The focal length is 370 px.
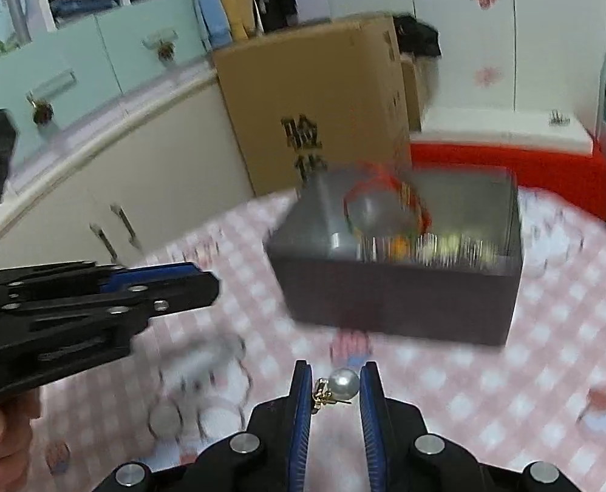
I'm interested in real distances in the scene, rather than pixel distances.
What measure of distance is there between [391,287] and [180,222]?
834mm

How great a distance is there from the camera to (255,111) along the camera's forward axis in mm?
993

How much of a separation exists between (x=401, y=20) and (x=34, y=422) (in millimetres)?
1308

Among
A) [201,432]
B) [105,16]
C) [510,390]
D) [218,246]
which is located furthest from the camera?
[105,16]

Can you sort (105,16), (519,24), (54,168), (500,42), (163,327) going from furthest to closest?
(500,42), (519,24), (105,16), (54,168), (163,327)

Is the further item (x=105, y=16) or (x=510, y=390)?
(x=105, y=16)

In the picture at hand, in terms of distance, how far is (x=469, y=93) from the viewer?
1.347 meters

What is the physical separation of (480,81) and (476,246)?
1.368m

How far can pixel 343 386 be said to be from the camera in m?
0.123

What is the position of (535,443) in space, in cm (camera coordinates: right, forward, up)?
(11.7, 14.4, -9.8)

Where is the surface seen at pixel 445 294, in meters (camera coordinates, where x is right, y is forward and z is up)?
(0.073, 0.183, -0.024)

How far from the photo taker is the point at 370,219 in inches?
11.11

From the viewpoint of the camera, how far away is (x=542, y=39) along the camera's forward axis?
1.064 meters

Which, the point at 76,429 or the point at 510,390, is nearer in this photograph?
the point at 510,390

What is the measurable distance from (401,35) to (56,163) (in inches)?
41.36

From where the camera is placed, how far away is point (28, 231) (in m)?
0.567

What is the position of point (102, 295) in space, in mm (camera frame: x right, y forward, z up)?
(-84, 141, -19)

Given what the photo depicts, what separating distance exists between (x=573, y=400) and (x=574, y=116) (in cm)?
153.6

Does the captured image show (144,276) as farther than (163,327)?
No

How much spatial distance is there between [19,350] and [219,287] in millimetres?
117

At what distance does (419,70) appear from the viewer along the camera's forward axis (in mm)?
1198

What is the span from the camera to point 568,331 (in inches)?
7.38

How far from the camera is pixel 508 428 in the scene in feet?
0.512
